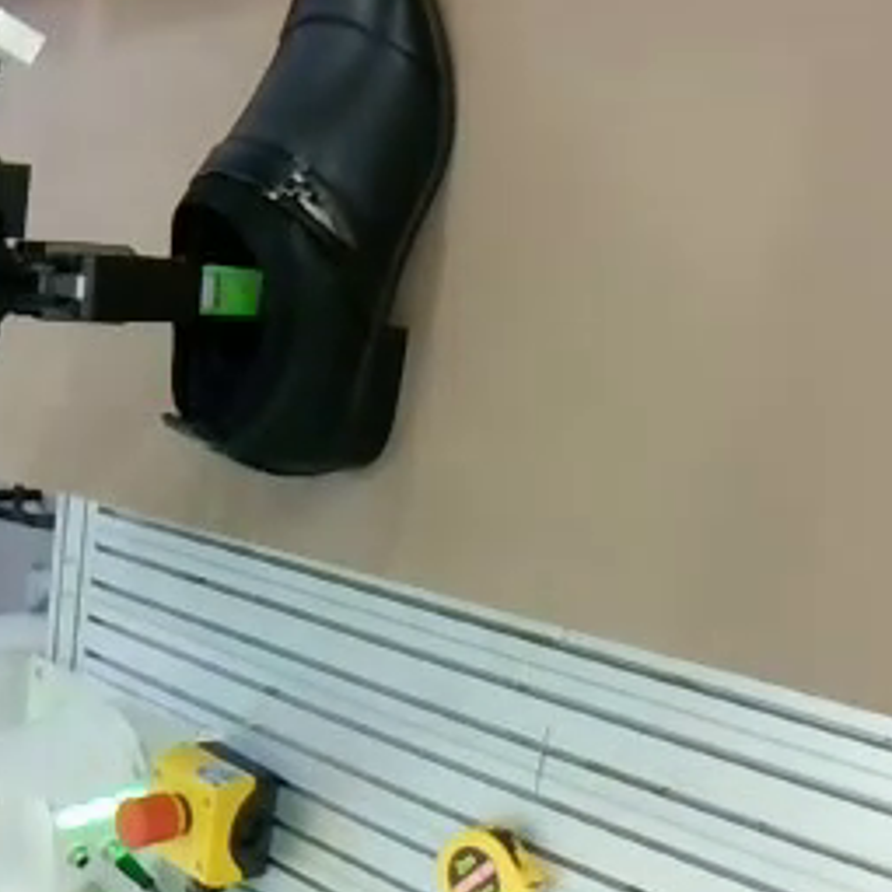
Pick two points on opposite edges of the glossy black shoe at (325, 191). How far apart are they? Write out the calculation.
Physical size ≈ 10.0 cm
Edges: (204, 166), (423, 212)
Size in pixels = √((423 - 204)² + (212 - 166)²) = 224 px
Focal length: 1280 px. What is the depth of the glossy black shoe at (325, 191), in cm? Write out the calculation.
Distance = focal length · physical size / size in pixels = 1280 · 10.0 / 224 = 57.1 cm
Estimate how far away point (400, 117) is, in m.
0.54
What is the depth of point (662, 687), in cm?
65.3
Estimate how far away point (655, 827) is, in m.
0.66
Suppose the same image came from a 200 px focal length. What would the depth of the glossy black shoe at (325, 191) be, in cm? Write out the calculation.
Distance = focal length · physical size / size in pixels = 200 · 10.0 / 224 = 8.9 cm
